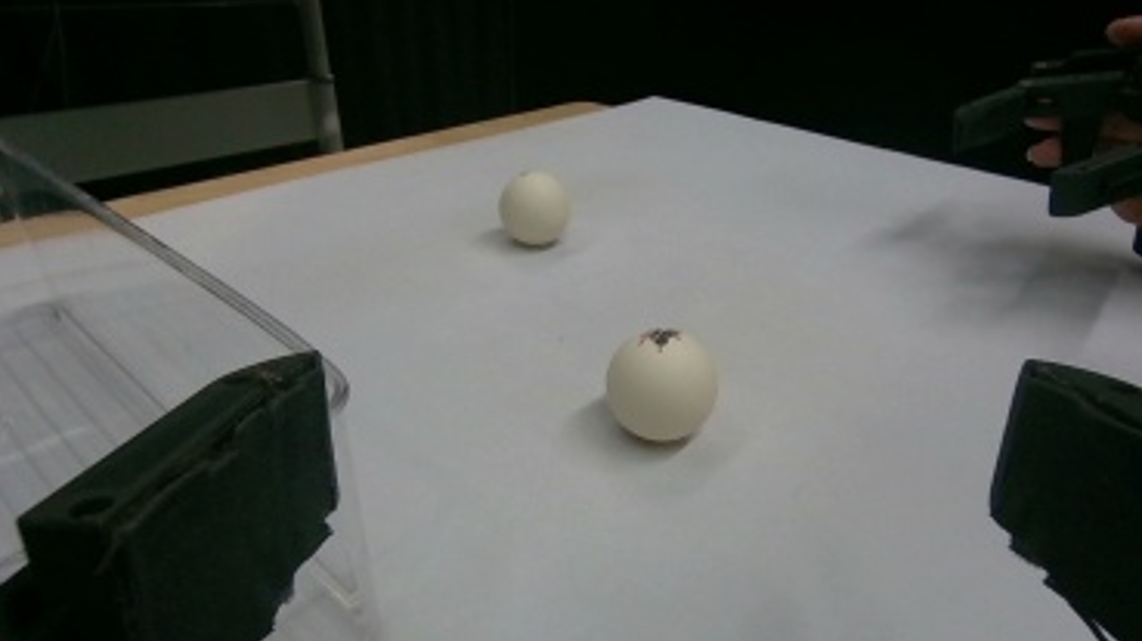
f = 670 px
[request] In the real world, how wide is the white ping-pong ball located at 660,376, in cm?
[reply] 4 centimeters
[request] please estimate depth for the white ping-pong ball located at 660,376
Measure in cm.
[reply] 23 centimeters
